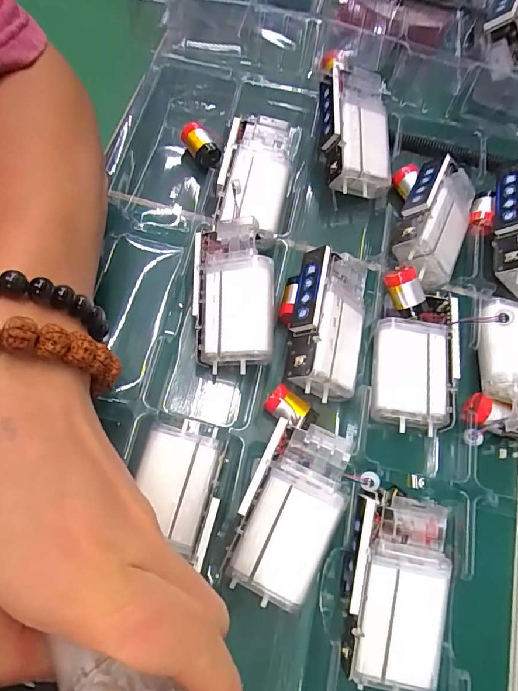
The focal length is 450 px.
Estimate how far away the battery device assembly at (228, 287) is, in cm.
25.1
